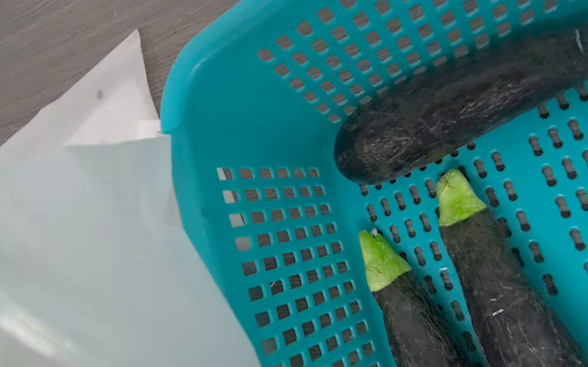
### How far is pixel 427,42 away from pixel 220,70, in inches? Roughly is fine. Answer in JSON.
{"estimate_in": 4}

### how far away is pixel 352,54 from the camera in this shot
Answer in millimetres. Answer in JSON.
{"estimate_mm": 207}

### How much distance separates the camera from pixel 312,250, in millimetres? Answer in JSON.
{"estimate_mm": 231}

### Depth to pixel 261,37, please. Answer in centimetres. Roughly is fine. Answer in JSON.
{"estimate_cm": 18}

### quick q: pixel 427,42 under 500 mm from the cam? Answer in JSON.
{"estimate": true}

